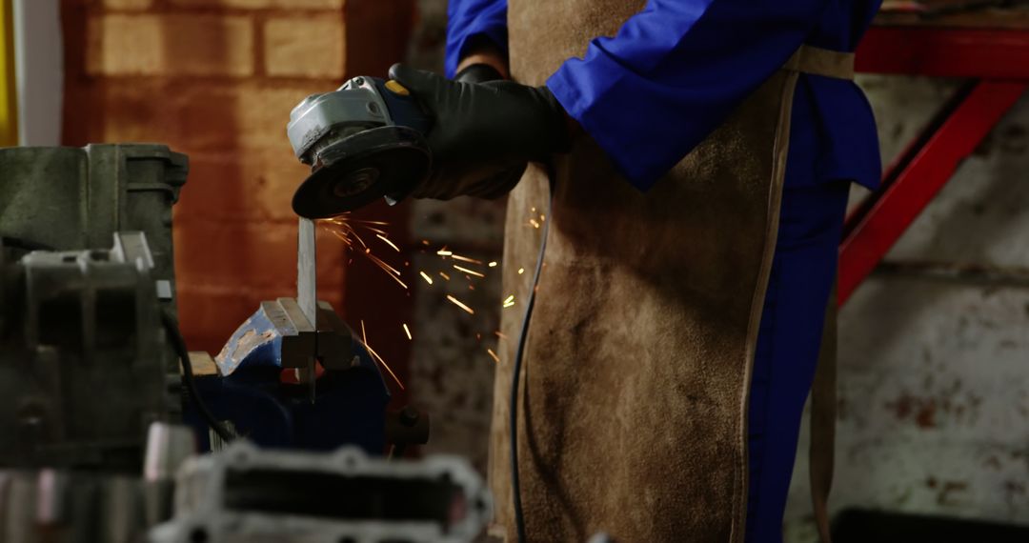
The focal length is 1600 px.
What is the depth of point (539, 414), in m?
1.703
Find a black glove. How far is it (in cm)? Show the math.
Location: (484, 131)
Endpoints: (389, 74), (568, 142)
Size in the image = √((568 − 389)² + (142 − 74)²) = 191 px
Physical size ≈ 17.6 cm
Depth = focal length × physical size ÷ size in the image = 1600 × 17.6 ÷ 191 = 147.4 cm
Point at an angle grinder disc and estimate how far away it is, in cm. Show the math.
Location: (363, 170)
Endpoints: (293, 203), (427, 144)
Size in the image = √((427 − 293)² + (203 − 144)²) = 146 px
Physical size ≈ 12.4 cm
Depth = focal length × physical size ÷ size in the image = 1600 × 12.4 ÷ 146 = 135.9 cm
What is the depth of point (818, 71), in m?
1.582
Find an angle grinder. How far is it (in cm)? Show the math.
Location: (358, 146)
Endpoints: (293, 194), (416, 104)
Size in the image = √((416 − 293)² + (194 − 104)²) = 152 px
Physical size ≈ 13.0 cm
Depth = focal length × physical size ÷ size in the image = 1600 × 13.0 ÷ 152 = 136.8 cm
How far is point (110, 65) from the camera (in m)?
2.165
